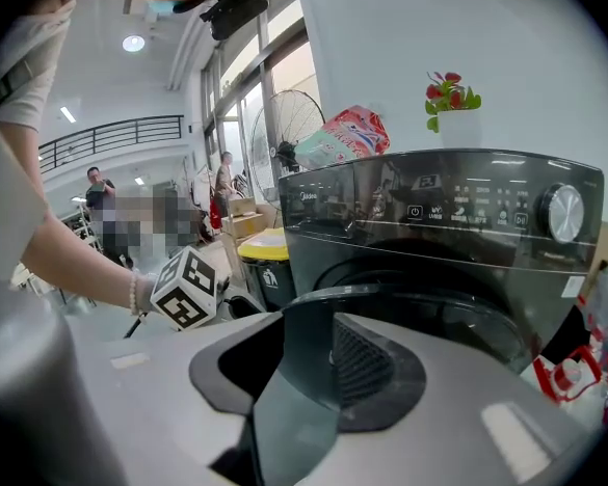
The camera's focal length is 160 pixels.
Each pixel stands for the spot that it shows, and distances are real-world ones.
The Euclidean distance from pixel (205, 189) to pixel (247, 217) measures 1.96 meters.
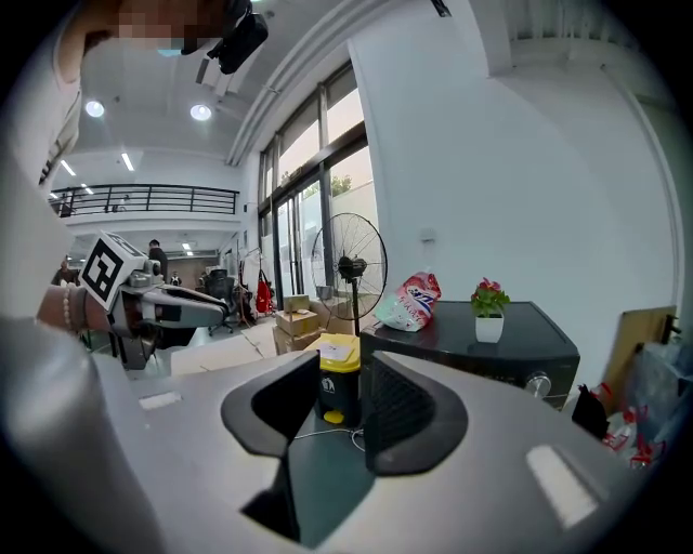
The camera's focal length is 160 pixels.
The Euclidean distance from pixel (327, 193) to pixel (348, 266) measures 1.36 meters.
